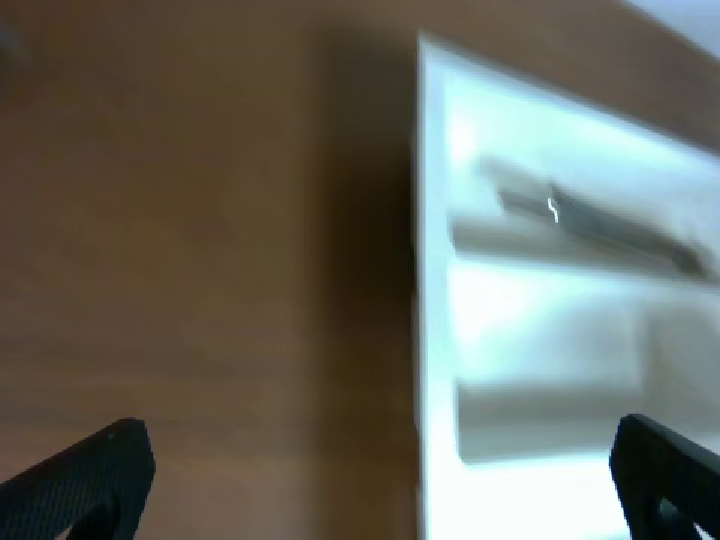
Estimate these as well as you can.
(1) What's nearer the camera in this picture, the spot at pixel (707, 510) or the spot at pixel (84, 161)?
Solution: That's the spot at pixel (707, 510).
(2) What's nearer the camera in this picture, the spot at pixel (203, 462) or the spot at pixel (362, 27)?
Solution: That's the spot at pixel (203, 462).
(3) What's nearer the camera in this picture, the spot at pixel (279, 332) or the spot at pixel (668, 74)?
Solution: That's the spot at pixel (279, 332).
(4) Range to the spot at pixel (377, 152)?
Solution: Maybe 30 cm.
